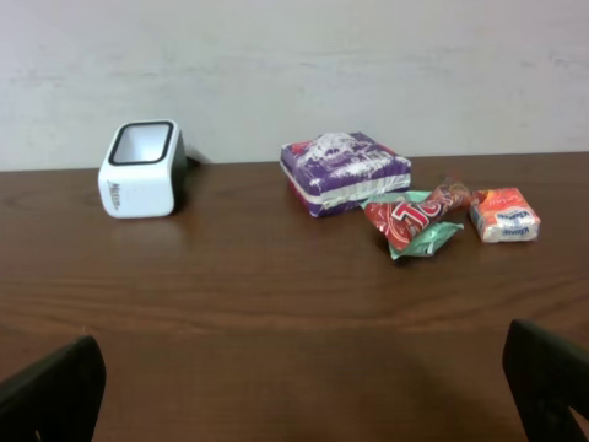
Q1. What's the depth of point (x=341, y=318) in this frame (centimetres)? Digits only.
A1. 33.3

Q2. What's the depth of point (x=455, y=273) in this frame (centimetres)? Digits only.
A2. 37.5

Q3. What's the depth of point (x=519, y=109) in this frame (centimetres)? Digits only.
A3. 57.0

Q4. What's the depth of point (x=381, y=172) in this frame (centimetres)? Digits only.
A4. 46.3

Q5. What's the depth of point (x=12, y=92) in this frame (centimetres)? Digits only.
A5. 58.5

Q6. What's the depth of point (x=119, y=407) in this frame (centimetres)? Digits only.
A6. 27.4

